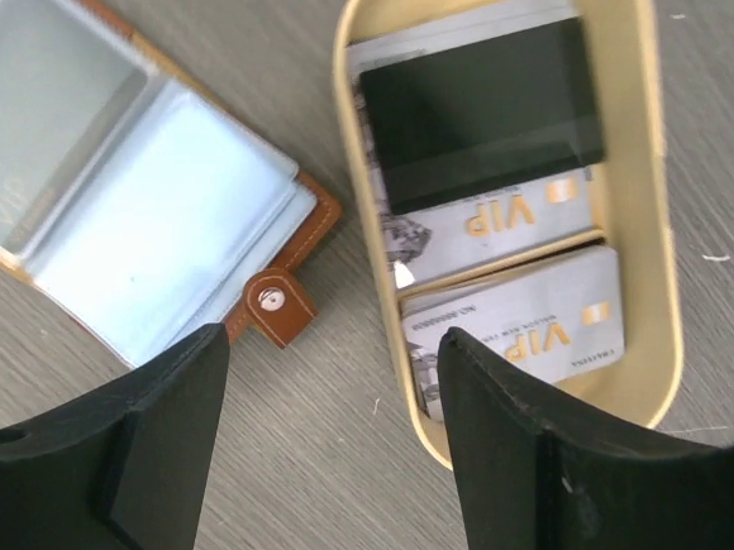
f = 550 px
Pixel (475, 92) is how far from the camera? Approx. 7.9 in.
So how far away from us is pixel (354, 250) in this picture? Approx. 8.8 in.
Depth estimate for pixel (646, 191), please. Approx. 7.6 in.
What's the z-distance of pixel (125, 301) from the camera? Approx. 8.1 in.
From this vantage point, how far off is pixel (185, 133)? Approx. 7.7 in.
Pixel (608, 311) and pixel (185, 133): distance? Approx. 7.0 in.
